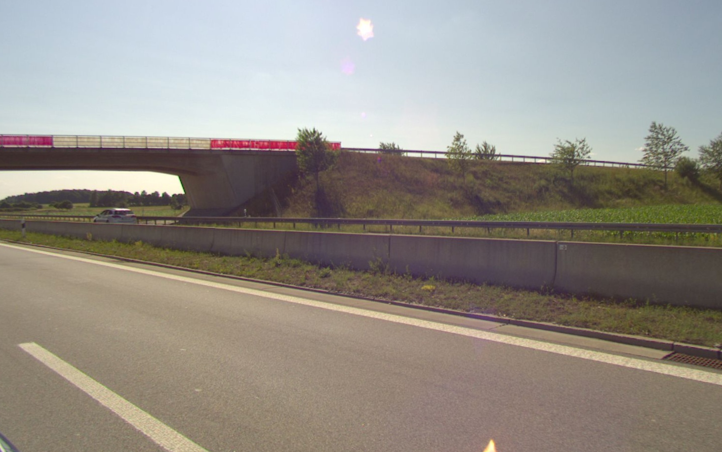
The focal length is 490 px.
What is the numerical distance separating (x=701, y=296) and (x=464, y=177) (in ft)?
172

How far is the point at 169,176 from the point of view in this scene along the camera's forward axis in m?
57.1

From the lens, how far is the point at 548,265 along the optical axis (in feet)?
25.2

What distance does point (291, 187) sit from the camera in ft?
161

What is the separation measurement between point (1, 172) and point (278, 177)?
2787 centimetres

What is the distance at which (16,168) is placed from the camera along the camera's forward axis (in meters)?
49.0

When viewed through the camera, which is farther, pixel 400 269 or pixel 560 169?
pixel 560 169

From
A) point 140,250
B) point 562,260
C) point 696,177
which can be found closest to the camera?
point 562,260

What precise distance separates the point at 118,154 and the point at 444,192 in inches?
1281

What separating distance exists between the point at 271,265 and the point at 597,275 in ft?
24.6

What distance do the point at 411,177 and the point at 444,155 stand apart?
9382mm

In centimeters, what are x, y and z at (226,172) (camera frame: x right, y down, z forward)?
(-1378, -541, 5145)

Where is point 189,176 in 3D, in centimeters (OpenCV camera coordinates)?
(-1906, -542, 5608)

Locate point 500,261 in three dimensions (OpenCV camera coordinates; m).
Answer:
(2.37, 0.59, 8.29)

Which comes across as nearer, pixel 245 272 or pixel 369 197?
pixel 245 272

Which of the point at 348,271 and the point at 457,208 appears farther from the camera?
the point at 457,208

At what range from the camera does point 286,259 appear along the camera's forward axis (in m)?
12.0

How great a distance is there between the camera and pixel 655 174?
6879 centimetres

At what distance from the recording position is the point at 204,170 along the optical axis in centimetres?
5246

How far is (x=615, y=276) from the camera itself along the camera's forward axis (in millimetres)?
6940

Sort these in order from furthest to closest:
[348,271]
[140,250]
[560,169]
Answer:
[560,169], [140,250], [348,271]

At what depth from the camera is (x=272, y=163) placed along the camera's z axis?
2076 inches

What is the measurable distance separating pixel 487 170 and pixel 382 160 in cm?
1394
